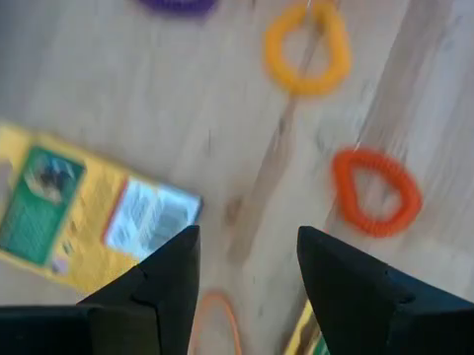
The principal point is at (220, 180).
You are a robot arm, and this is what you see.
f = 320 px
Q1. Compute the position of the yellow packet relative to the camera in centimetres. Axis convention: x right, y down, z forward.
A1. -7.9, 2.0, 17.5

